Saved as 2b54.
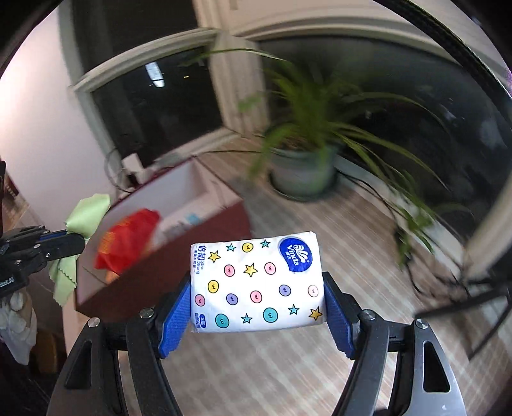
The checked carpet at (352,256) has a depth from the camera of 289 millimetres.
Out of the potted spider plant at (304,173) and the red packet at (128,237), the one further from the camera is the potted spider plant.
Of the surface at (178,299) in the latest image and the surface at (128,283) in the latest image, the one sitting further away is the surface at (128,283) in the latest image.
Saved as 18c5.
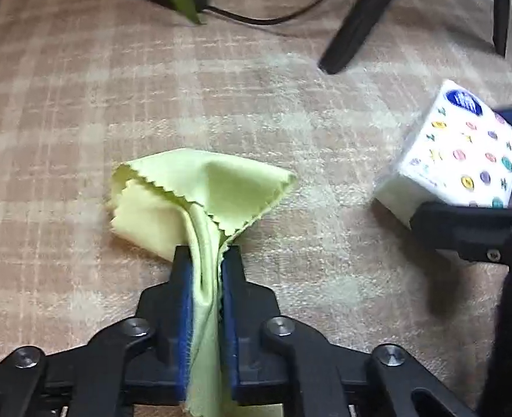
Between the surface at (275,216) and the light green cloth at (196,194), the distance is 37 millimetres.
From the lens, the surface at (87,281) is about 123 millimetres away.
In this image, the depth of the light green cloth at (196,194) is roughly 120 millimetres.
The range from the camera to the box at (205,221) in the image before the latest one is 245 millimetres.
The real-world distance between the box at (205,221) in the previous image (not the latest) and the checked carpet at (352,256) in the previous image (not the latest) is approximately 231 millimetres.
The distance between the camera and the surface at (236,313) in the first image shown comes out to 94 millimetres.
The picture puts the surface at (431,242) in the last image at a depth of 124 millimetres.
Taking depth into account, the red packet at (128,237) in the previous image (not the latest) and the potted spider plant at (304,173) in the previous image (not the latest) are 299 millimetres apart.
